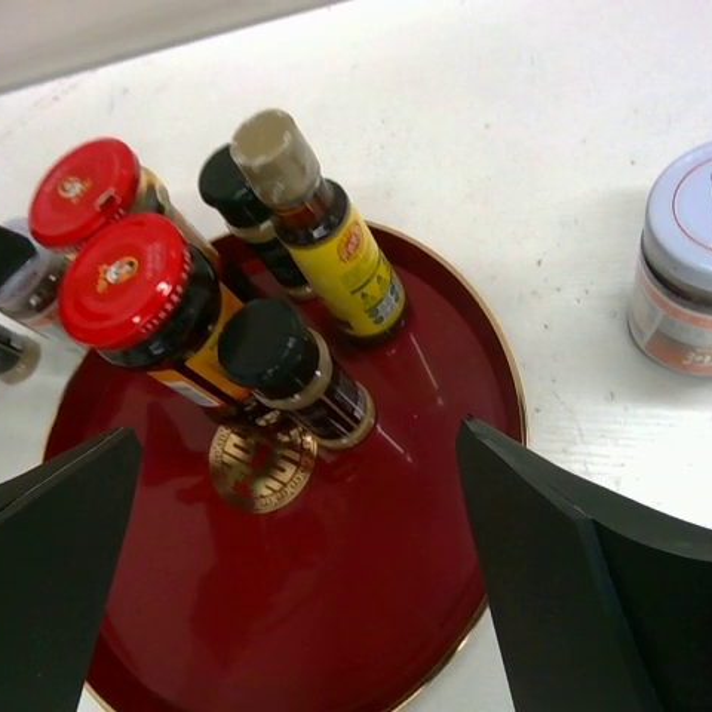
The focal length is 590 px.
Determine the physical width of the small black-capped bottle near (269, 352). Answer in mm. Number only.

36

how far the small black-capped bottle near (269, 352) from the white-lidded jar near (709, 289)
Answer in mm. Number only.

165

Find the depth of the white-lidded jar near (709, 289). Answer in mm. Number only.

207

